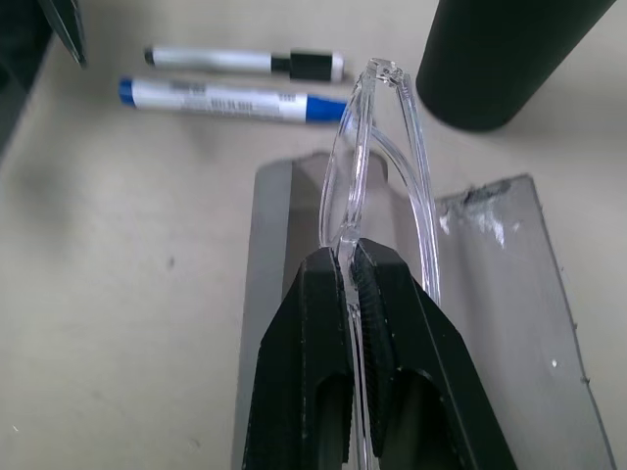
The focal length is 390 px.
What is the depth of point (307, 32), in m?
0.23
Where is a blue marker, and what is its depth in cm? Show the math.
Location: (140, 93)
Edges: (230, 115), (232, 88)
Apparent size = sqrt((232 - 230)^2 + (115 - 88)^2) = 27 px
True size: about 1.3 cm
Distance = focal length * true size / apparent size = 390 * 1.3 / 27 = 18.8 cm
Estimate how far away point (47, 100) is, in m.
0.21
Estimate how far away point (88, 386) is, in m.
0.15
